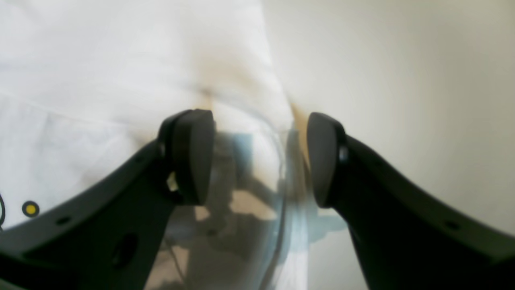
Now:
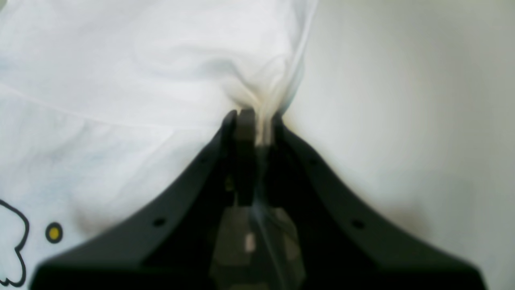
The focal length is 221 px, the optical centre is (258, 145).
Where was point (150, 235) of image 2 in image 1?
on the gripper
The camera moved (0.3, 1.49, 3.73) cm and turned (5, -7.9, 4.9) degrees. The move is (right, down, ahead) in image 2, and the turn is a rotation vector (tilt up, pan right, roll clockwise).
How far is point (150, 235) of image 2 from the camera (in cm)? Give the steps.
Same point in image 1: it moves with the camera, so can't triangulate
Depth by eye ≈ 5.2 cm
